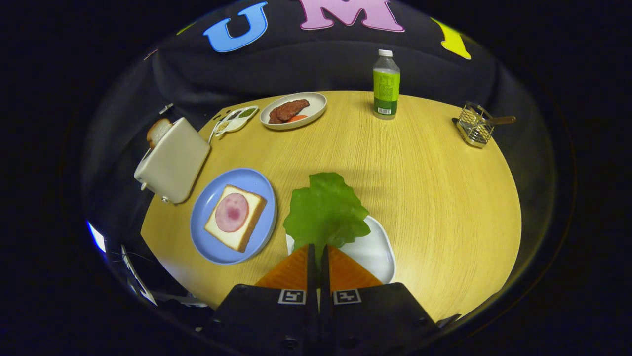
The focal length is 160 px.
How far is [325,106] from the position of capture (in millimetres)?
388

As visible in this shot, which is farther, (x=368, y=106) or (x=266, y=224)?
(x=368, y=106)

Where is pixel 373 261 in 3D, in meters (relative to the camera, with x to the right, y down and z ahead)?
(0.073, 0.120, 0.190)

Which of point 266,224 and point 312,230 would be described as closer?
point 312,230

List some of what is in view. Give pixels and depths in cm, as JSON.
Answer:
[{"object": "white tray", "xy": [377, 252], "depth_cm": 19.6}, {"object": "ham-topped bread", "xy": [236, 216], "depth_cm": 23.6}]

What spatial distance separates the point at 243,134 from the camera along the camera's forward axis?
1.416ft

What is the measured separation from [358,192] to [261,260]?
0.673 feet

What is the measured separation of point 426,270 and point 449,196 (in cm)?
15.5

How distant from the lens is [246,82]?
1.738 ft

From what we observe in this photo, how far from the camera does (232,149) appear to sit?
1.307ft

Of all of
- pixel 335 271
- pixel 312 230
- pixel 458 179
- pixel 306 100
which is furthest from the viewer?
pixel 306 100

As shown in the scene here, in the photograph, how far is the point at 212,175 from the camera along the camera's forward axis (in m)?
0.354

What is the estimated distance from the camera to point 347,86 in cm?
50.4

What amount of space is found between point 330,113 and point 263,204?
32.5 centimetres

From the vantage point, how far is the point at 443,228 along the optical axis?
0.652ft

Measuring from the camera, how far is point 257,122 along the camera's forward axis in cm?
45.4

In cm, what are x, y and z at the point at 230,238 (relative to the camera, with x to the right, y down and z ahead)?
(-14.2, 9.8, 21.7)

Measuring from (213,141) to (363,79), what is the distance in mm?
595
